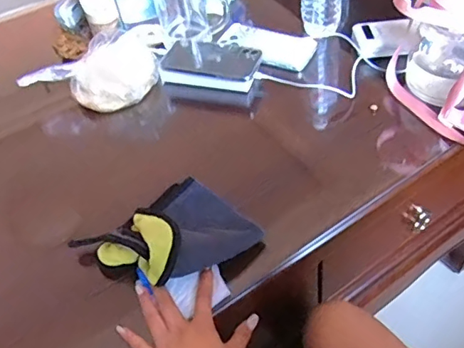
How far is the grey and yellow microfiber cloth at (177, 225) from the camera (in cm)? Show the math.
Edges: (68, 246), (263, 233)
Real size ≈ 22.2 cm
Size in pixels = √((263 - 68)² + (246 - 233)²) = 195 px
Focal length ≈ 500 px
Distance from the camera = focal length × real size / size in pixels = 500 × 22.2 / 195 = 56.9 cm
